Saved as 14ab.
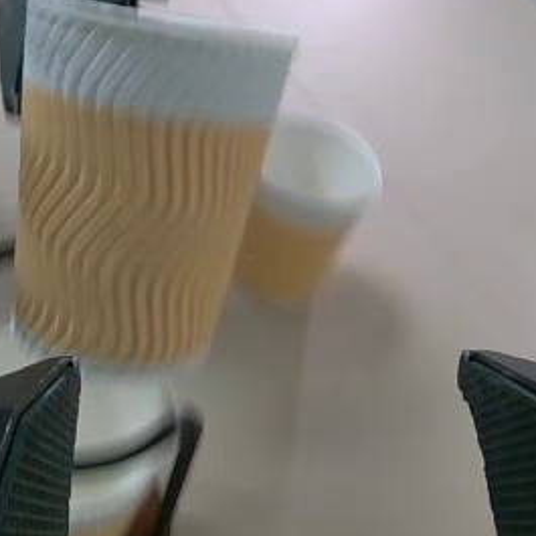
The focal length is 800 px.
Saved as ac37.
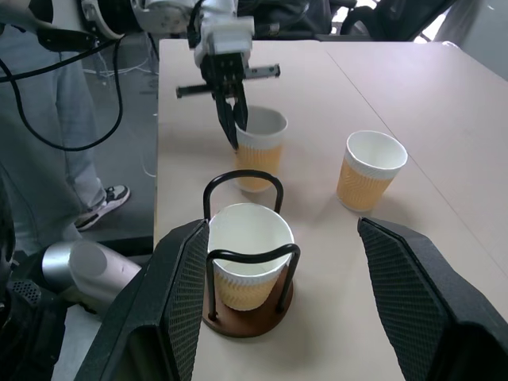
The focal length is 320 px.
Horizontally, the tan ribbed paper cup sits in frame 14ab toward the left.
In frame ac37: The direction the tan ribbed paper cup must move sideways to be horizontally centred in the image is left.
